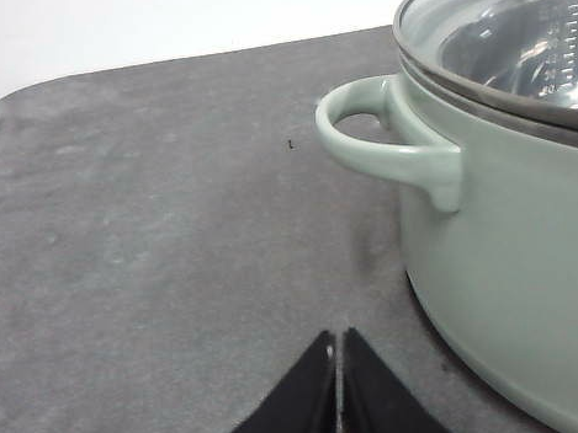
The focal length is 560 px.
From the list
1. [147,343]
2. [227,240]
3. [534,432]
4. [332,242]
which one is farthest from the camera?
[227,240]

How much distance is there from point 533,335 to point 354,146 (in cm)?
8.7

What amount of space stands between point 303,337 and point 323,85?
1.170 ft

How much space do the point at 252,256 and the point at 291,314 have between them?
6.3cm

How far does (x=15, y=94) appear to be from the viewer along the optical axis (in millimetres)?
744

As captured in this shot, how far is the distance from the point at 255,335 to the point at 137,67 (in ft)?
1.803

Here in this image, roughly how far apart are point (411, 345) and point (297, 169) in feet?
0.673

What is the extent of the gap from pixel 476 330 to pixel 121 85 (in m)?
0.595

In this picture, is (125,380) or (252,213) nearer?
(125,380)

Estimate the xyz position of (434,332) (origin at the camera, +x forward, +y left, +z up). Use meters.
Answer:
(0.278, -0.073, -0.059)

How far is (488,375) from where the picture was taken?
0.224 m

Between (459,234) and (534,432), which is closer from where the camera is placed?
(459,234)

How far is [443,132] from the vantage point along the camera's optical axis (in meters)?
0.179

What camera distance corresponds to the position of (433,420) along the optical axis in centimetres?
8.6

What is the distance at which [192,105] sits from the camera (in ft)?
1.976

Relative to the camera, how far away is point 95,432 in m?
0.273

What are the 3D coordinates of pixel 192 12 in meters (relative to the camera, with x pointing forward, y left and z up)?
(0.715, 0.119, 0.255)

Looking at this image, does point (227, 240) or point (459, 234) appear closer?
point (459, 234)

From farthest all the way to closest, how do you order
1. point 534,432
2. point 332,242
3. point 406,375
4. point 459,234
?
point 332,242
point 406,375
point 534,432
point 459,234

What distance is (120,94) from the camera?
2.207ft

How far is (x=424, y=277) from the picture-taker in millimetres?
240

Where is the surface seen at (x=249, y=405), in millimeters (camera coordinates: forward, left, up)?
(266, 18, -88)

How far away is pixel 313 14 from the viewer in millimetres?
718
